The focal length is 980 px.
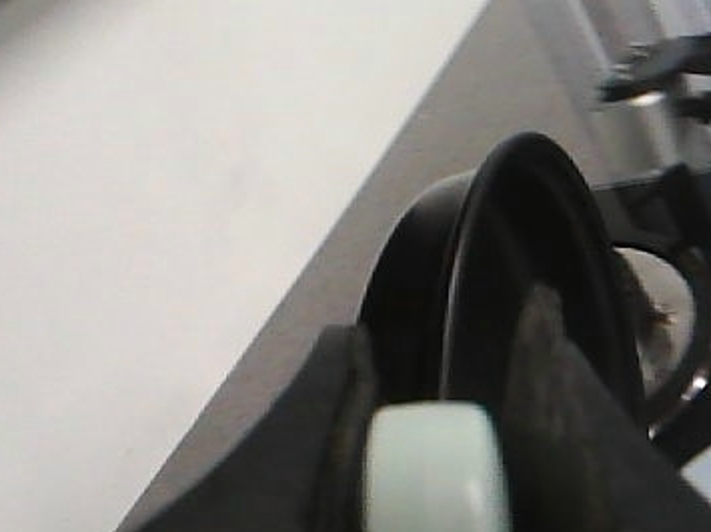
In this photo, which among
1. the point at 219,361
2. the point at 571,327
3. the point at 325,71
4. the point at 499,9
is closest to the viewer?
the point at 571,327

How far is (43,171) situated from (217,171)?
0.460 feet

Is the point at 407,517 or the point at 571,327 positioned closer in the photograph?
the point at 407,517

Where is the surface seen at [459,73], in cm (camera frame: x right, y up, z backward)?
(10.2, 19.1, -95.6)

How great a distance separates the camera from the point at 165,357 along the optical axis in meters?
0.683

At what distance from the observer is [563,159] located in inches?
9.83

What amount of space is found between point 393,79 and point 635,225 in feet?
1.277

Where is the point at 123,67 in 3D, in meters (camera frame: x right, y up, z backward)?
(-0.155, 0.134, -0.669)

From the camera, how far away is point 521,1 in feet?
3.366

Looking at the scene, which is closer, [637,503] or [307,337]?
[637,503]

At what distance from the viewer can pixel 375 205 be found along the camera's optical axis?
2.677 feet

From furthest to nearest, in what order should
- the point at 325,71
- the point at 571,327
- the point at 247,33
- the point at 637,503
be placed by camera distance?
the point at 325,71
the point at 247,33
the point at 571,327
the point at 637,503

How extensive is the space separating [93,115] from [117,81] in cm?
3.3

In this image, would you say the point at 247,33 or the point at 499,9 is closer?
the point at 247,33

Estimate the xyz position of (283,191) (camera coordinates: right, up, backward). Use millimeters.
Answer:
(-57, 59, -781)

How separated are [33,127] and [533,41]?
0.493 m

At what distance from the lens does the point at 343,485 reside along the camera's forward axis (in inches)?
3.66

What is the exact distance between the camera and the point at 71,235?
2.073ft

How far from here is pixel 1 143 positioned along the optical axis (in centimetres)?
59.9

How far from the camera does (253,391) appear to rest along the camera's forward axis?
691 mm

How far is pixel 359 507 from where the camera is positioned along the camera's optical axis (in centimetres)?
9.6

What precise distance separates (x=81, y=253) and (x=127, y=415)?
0.108m

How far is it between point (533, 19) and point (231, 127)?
37.7cm
